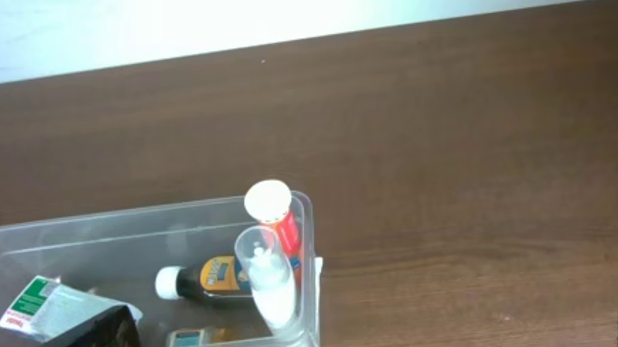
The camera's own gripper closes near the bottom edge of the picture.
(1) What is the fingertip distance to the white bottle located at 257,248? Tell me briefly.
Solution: It's 227 millimetres.
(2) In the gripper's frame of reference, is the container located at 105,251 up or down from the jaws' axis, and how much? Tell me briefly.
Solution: The gripper should go 187 millimetres down.
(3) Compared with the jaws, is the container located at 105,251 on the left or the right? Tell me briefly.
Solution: Pretty sure it's left.
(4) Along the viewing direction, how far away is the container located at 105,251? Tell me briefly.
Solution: Maybe 436 millimetres.
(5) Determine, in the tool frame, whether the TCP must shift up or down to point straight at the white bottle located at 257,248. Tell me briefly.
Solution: You'd move down.
